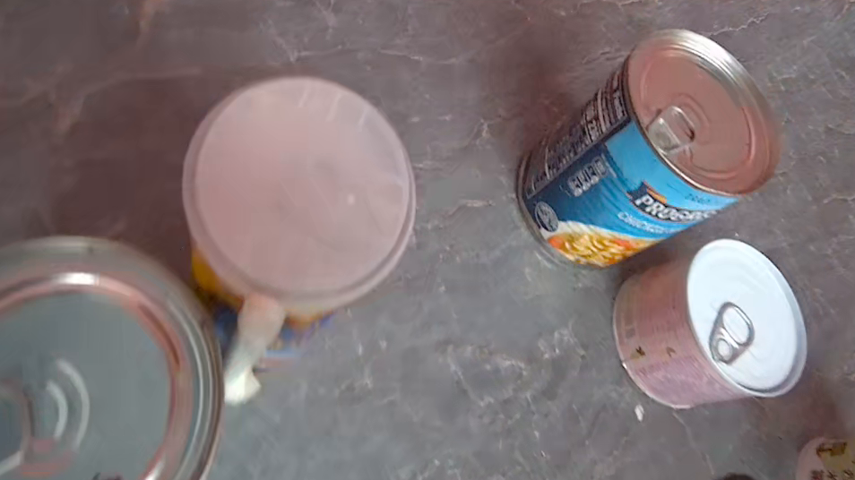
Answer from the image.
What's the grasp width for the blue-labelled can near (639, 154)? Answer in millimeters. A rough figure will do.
74 millimetres
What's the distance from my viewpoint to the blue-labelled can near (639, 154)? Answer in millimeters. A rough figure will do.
276 millimetres
